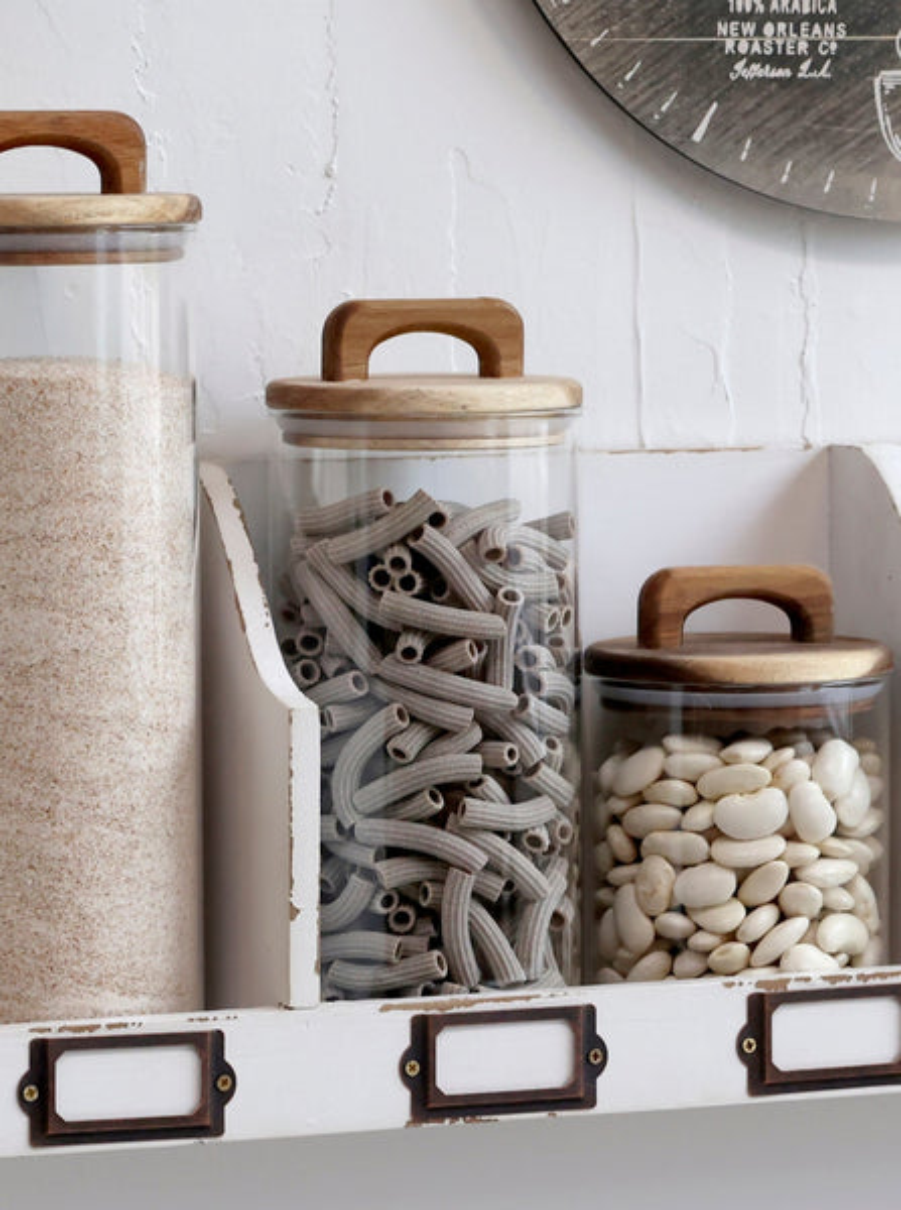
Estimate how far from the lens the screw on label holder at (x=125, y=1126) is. 0.860 metres
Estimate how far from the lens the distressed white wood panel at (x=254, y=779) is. 0.896 metres
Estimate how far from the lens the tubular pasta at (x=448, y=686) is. 0.912 metres
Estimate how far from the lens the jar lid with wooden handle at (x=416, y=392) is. 0.910 metres
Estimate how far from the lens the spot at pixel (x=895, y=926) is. 0.987 metres
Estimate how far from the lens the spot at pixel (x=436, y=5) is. 1.042 metres
